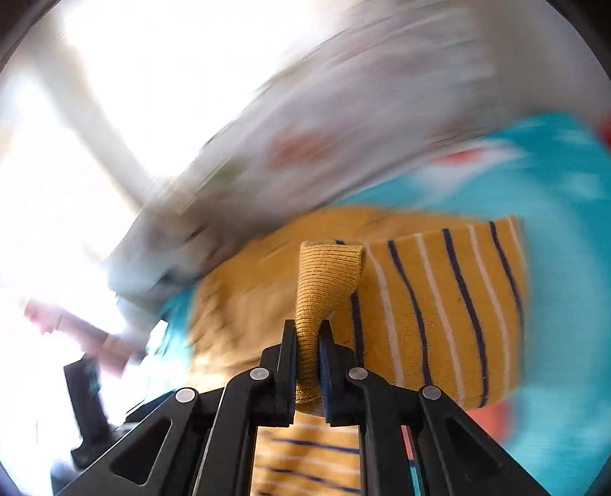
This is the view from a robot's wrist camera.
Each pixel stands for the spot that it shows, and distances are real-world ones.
The distance of the point at (295, 445) from the point at (253, 358) is about 14.2 cm.
The image puts the point at (449, 185) at a depth of 25.0 cm.
The distance from the camera to the point at (339, 57) is 23.1 cm.
Given the point at (253, 358) and the point at (173, 412), the farther one from the lens is the point at (253, 358).
In the real scene, the point at (339, 57) and the point at (246, 386) are separated by 33.4 cm, point to point.
Measured point to point, the point at (449, 185) and the point at (449, 110) are 13.9 cm apart.
Looking at the point at (449, 110) and the point at (295, 445), what sits nearer the lens is the point at (295, 445).
Relative to the camera, the point at (246, 386) sits at a depth of 6.7 cm.
